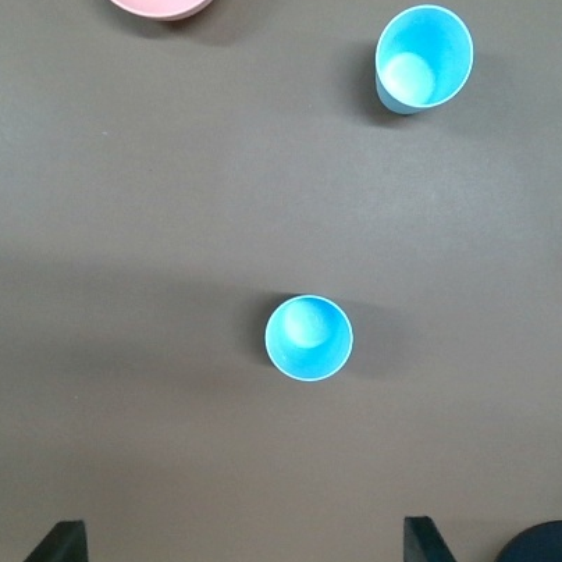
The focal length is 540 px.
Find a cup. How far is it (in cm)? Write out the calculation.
Pixel: (426, 47)
Edges: (376, 59), (472, 59)
Span in the image = 472 - 376 = 96 px
Real span ≈ 8.2 cm
Distance = focal length · real span / span in the image = 540 · 8.2 / 96 = 46.1 cm
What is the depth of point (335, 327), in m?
0.520
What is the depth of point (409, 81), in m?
0.493
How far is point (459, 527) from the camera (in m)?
0.584
